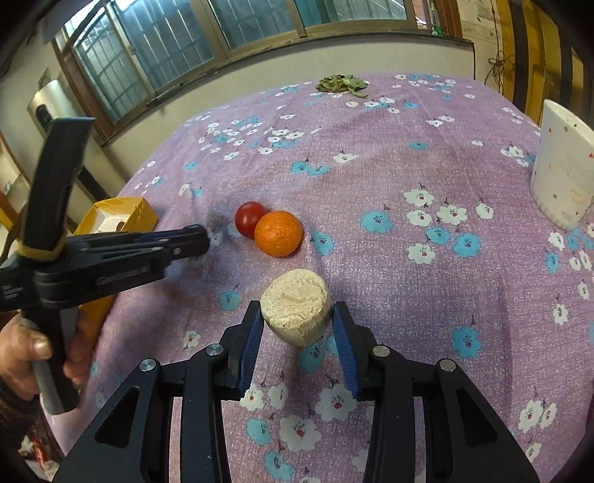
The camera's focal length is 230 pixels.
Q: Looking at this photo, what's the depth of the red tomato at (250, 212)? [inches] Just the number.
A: 7.2
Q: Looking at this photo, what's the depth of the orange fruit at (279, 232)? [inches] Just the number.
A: 6.2
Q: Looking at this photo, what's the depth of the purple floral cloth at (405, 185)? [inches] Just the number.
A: 7.3
